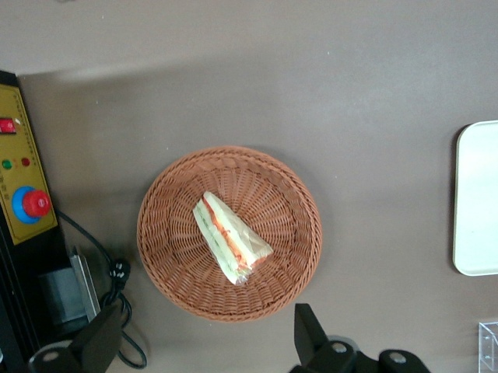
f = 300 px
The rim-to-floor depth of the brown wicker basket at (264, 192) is 4.6 cm.
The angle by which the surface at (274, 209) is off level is 8°.
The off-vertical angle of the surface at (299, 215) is 39°.
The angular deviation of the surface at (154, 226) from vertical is 39°.
